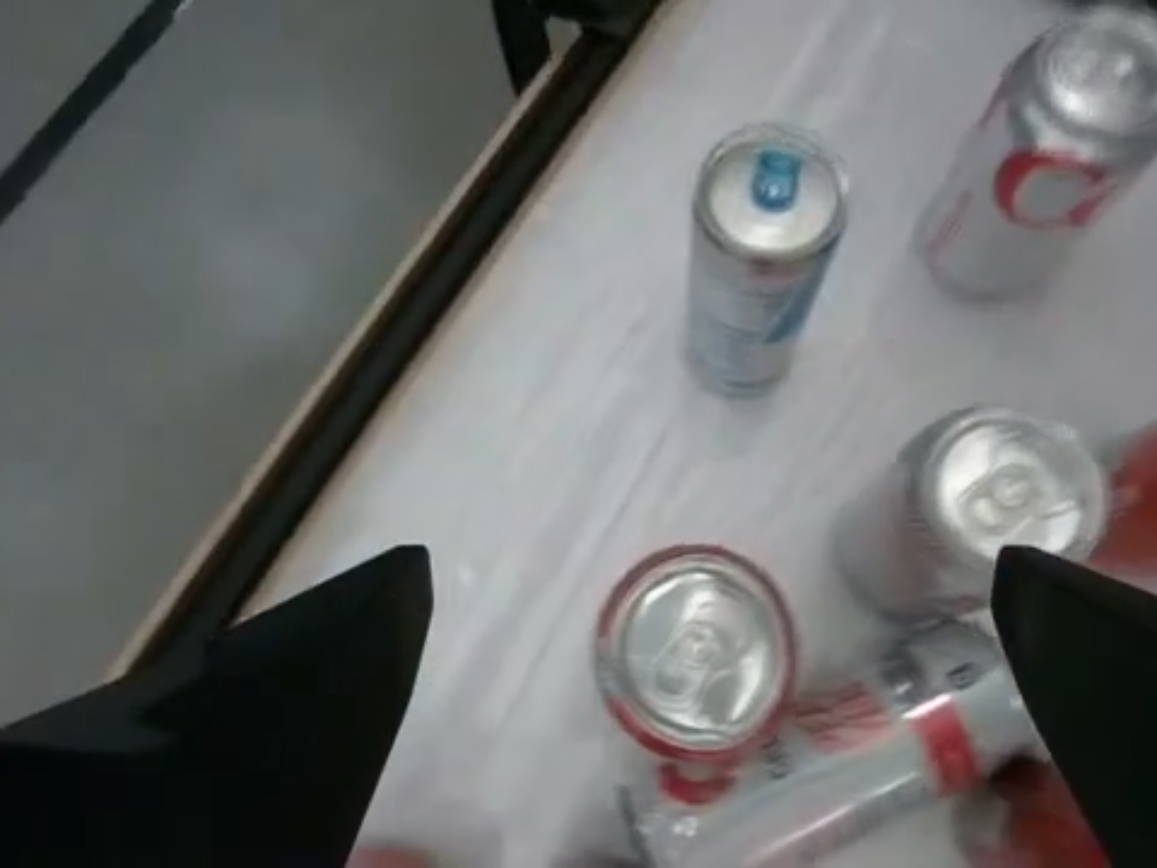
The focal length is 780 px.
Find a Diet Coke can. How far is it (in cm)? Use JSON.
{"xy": [1078, 119], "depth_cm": 27.8}
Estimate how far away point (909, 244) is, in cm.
40.1
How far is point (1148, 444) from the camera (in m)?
0.300
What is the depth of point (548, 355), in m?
0.393
